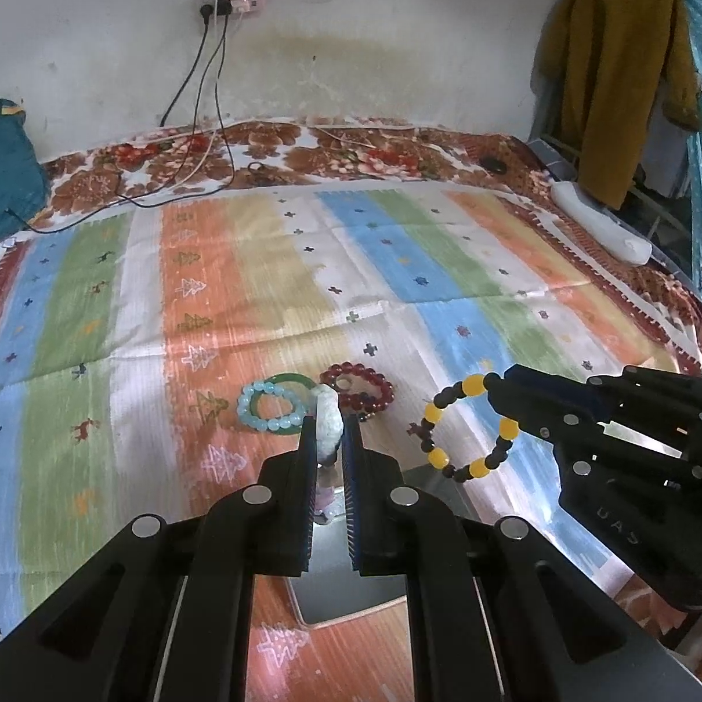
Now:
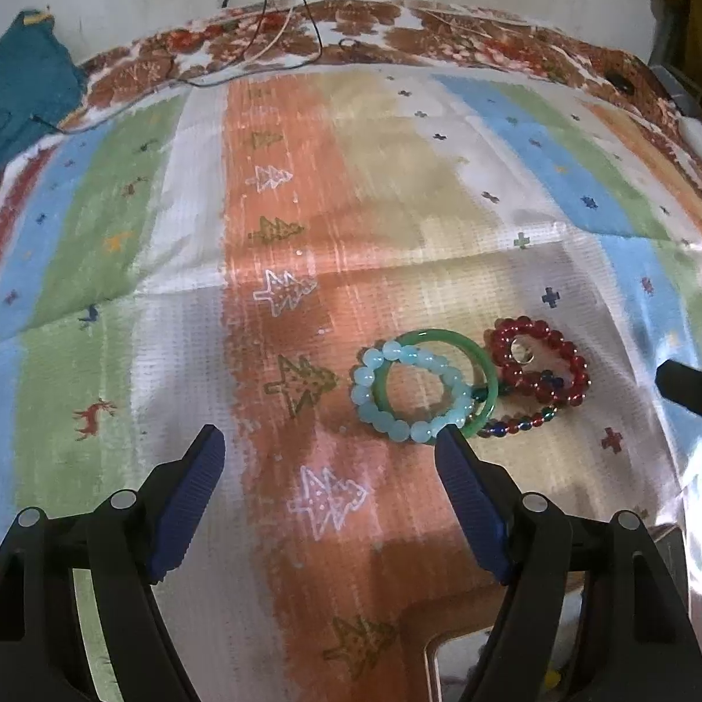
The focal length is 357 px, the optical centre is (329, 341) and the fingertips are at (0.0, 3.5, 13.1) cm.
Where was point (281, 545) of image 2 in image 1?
[197, 484]
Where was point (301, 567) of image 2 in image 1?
[209, 497]
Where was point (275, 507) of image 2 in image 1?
[194, 465]
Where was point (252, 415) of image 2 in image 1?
[181, 423]
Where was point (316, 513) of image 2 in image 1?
[217, 469]
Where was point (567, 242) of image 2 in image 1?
[388, 313]
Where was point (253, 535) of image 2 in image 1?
[182, 480]
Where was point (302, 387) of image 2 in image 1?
[209, 408]
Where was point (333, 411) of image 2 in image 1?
[227, 419]
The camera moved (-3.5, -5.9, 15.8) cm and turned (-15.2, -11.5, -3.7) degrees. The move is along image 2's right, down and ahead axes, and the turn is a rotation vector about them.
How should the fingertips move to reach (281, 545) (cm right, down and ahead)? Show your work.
In image 1: (197, 484)
Lens distortion: large, but it mostly cancels out here
Without the rotation = (197, 484) rotated by (15.2, 11.5, 3.7) degrees = (275, 372)
Disparity in y = 372 - 545 = -173 px
Pixels from centre = 372 - 341 = 31 px
Depth = (focal length * move down - pixels from centre * move ahead) / disparity = (357 * (-5.9) - 31 * 15.8) / (-173) = (-2106.3 - 489.8) / (-173) = -2596.1 / (-173) = 15.0 cm
Right of the camera: about -2.3 cm
Down from the camera: about 9.8 cm
From the fingertips = (right, down, depth) - fingertips = (-2.3, 9.8, 15.0) - (0.0, 3.5, 13.1) = (-2.3, 6.3, 1.9) cm
Is that point where the fingertips would close? no
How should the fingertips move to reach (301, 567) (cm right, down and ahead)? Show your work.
In image 1: (209, 497)
Lens distortion: large, but it mostly cancels out here
Without the rotation = (209, 497) rotated by (15.2, 11.5, 3.7) degrees = (285, 384)
Disparity in y = 384 - 567 = -183 px
Pixels from centre = 384 - 341 = 43 px
Depth = (focal length * move down - pixels from centre * move ahead) / disparity = (357 * (-5.9) - 43 * 15.8) / (-183) = (-2106.3 - 679.4) / (-183) = -2785.7 / (-183) = 15.2 cm
Right of the camera: about -1.4 cm
Down from the camera: about 11.3 cm
From the fingertips = (right, down, depth) - fingertips = (-1.4, 11.3, 15.2) - (0.0, 3.5, 13.1) = (-1.4, 7.8, 2.1) cm
Is that point where the fingertips would close? no
